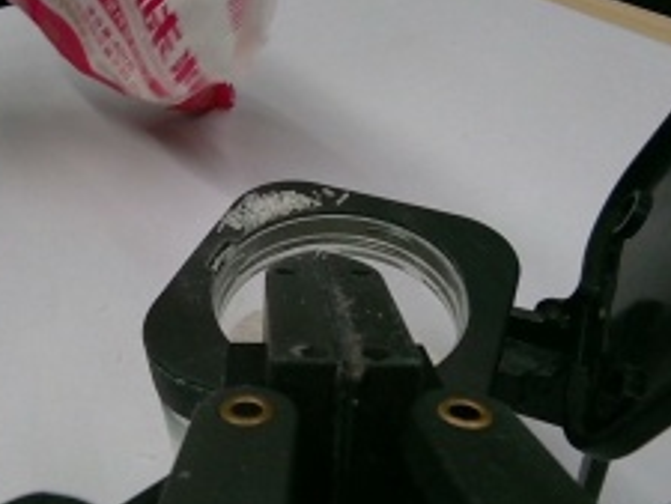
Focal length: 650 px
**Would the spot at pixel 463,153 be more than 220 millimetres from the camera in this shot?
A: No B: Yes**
B

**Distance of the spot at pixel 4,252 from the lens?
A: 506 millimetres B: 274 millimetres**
B

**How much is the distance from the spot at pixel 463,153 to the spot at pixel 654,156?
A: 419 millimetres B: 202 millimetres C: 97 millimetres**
B

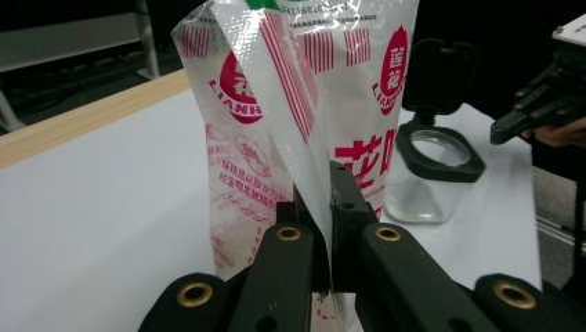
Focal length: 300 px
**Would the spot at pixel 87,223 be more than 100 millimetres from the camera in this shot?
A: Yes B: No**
A

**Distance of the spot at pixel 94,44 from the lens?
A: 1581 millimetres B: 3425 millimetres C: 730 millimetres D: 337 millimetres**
A

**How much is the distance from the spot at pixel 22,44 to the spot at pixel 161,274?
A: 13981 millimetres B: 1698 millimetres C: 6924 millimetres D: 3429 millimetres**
B

